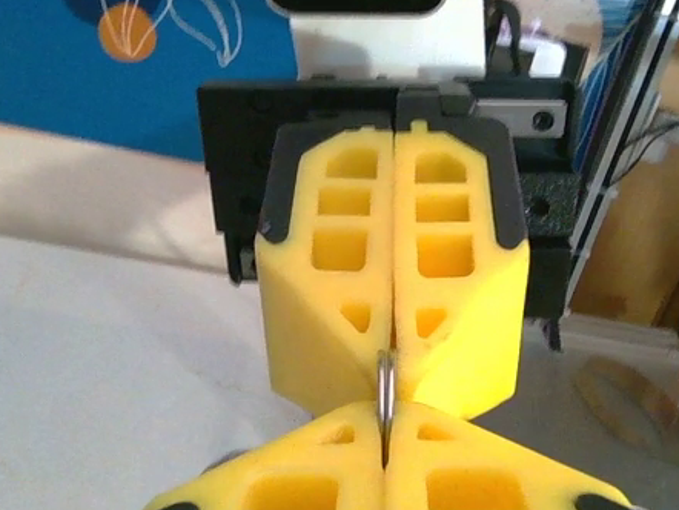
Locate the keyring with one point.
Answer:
(386, 387)

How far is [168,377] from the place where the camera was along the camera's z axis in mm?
581

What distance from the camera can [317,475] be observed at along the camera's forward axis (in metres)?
0.075

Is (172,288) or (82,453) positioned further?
(172,288)

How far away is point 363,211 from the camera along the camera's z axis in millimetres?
122

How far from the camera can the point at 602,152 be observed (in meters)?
0.669

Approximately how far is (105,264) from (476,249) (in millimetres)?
681

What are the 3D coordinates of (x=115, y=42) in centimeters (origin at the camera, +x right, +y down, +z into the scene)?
(-24.4, -23.3, 65.8)

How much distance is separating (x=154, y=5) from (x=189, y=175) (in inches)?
7.63

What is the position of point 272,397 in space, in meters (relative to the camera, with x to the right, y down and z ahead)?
(-0.062, 0.132, 0.583)

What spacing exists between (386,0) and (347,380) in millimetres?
89

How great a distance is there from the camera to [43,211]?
2.459 ft

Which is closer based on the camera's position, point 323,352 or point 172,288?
point 323,352

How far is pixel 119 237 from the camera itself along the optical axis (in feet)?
2.501

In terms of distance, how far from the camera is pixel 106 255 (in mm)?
737

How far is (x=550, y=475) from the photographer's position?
6.9 centimetres

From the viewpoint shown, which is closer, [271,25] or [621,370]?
[271,25]

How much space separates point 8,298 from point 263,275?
616 mm
